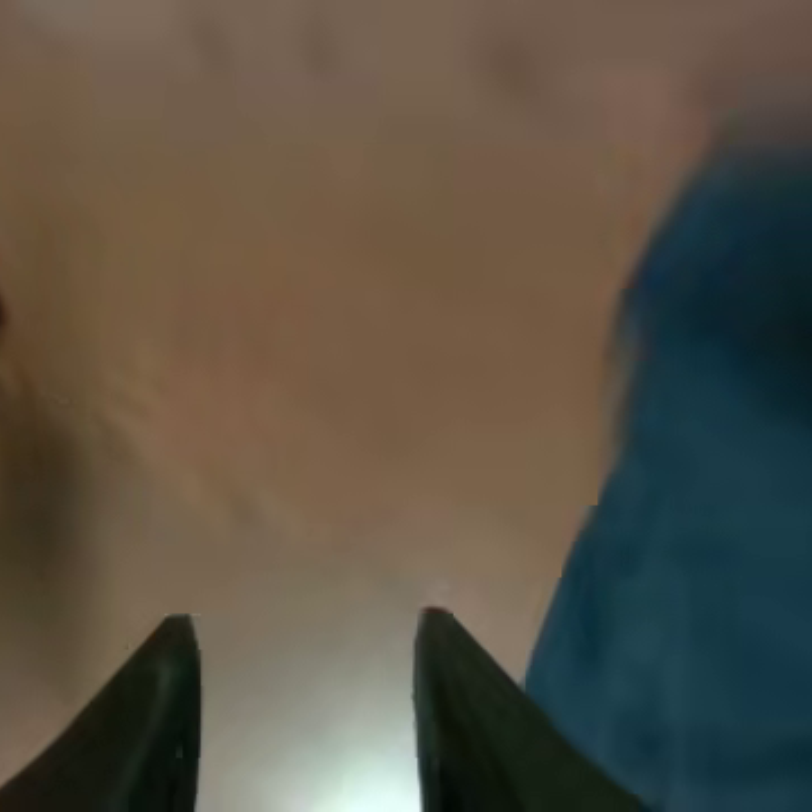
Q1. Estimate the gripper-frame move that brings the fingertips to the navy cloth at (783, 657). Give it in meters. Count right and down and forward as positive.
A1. [+0.159, +0.106, +0.113]

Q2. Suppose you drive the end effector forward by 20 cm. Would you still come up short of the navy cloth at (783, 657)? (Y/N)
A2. N

